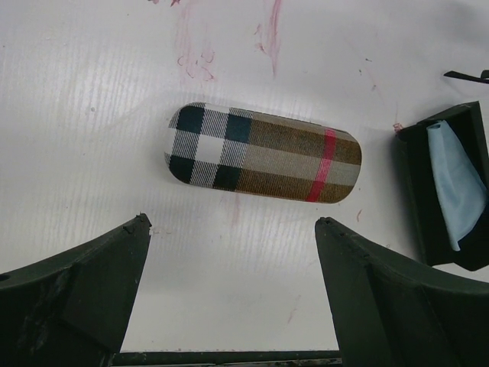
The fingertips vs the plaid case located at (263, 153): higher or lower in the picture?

Lower

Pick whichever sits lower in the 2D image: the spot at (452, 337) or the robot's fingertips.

The spot at (452, 337)

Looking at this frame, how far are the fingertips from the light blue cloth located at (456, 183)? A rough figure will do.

About 0.28 m

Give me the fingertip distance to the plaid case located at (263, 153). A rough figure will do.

About 0.08 m

